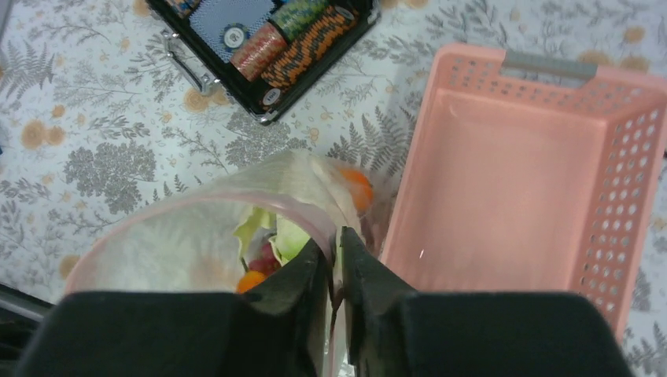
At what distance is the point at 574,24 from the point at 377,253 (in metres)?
0.44

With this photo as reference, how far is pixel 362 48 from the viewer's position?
0.44 metres

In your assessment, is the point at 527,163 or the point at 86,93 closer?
the point at 527,163

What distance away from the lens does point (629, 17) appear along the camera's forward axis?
384 millimetres

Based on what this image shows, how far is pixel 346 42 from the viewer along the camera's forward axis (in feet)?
1.34

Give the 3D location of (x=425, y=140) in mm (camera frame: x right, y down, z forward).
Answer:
(106, -62, 409)

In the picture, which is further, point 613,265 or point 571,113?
point 571,113

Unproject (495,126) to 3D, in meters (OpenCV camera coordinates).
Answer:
(0.186, -0.077, 0.396)

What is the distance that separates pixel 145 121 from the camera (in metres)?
0.48

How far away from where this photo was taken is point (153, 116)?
1.584ft

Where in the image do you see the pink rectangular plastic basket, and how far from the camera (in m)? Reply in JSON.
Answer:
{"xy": [511, 196], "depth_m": 0.385}

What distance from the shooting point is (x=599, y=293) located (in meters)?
0.32

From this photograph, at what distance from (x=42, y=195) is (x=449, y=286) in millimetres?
591

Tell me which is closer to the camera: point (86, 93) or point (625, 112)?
point (625, 112)

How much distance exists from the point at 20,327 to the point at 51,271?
604 millimetres

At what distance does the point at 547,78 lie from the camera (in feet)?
1.19

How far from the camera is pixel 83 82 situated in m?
0.51

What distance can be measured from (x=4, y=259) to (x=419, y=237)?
0.61 m
